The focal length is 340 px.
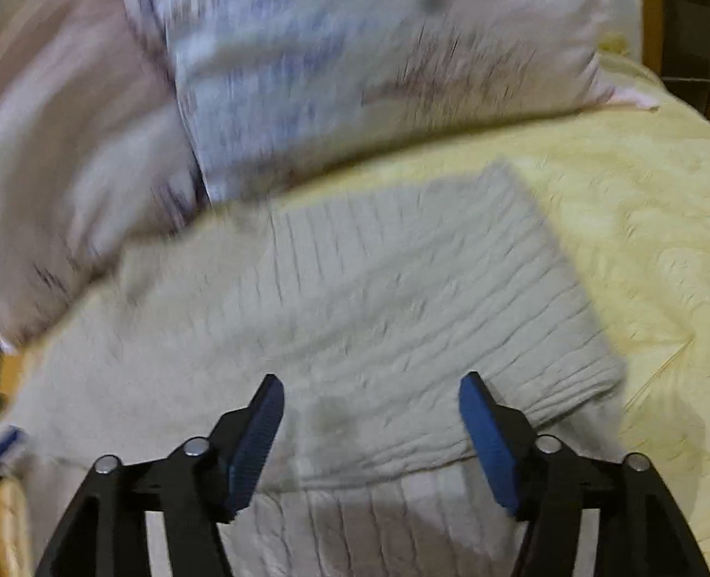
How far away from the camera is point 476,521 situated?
0.310 ft

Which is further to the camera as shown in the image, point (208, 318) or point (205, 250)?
point (205, 250)

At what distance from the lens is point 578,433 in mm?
100

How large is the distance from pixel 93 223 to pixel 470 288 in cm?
31.9

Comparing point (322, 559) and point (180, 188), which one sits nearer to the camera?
point (322, 559)

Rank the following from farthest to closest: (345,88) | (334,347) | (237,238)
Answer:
(237,238), (345,88), (334,347)

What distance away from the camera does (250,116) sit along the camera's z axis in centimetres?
20.6

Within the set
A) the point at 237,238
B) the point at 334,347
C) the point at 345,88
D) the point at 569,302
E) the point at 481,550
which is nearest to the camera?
the point at 481,550

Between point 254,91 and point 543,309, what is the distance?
22.1 centimetres

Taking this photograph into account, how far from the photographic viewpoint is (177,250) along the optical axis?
26.5 centimetres

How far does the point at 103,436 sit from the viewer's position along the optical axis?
17.4 centimetres

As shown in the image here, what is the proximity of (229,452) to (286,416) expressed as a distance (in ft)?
0.244

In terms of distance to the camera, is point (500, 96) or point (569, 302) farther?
point (500, 96)

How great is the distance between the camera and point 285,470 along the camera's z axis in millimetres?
130

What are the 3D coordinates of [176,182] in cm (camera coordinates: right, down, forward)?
(-15.8, -9.3, 25.2)

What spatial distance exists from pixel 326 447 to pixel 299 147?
7.67 inches

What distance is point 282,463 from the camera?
0.132 m

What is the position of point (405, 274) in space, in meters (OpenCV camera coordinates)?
(0.026, -0.007, 0.169)

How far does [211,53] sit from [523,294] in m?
0.247

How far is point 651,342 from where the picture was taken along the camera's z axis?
10.8 cm

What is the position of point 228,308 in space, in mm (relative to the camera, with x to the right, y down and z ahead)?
(-81, 12, 202)

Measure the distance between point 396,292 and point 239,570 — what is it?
0.159 meters

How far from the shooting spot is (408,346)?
14.6cm
